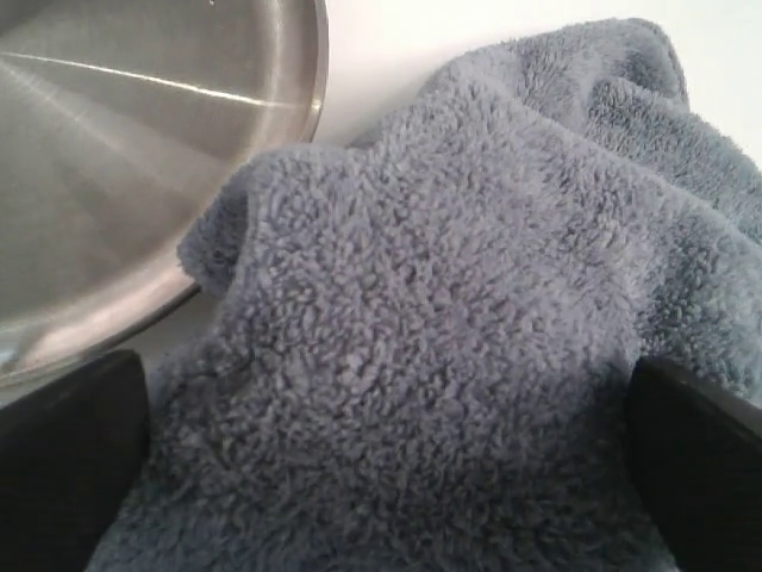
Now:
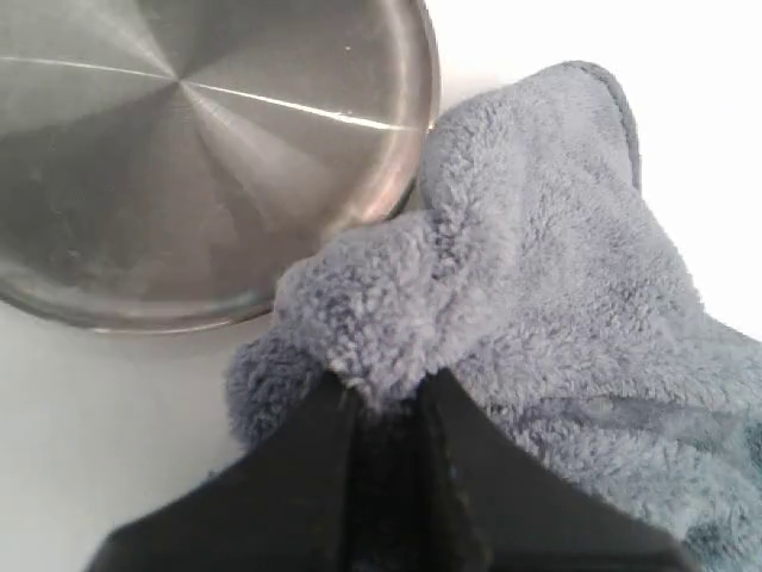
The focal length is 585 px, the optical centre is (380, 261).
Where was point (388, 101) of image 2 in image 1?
[261, 72]
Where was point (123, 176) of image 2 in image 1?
out of view
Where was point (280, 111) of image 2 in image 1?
[120, 83]
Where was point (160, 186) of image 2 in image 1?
out of view
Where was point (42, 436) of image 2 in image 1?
out of view
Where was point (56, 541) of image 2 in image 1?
out of view
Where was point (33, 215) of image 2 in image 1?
out of view
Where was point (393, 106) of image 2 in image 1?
[267, 78]
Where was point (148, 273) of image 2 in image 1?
out of view
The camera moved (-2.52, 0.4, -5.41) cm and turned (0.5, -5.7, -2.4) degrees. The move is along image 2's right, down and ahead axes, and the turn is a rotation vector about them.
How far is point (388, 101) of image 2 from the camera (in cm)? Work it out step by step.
Same point in image 1: (261, 72)
Lens distortion: small
With the camera's turn undone = (261, 72) rotated by (-0.5, 5.7, 2.4) degrees = (329, 77)
Disparity in x = 329 - 388 = -59 px
Pixels from centre = 329 - 380 = -51 px
Depth = (focal length * move right - pixels from centre * move ahead) / disparity = (585 * (-2.52) - (-51) * (-5.41)) / (-59) = (-1474.2 - 275.91) / (-59) = -1750.11 / (-59) = 29.7 cm
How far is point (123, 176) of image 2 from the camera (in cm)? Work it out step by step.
Same point in image 1: out of view, so can't triangulate
Depth by eye ≈ 28.6 cm
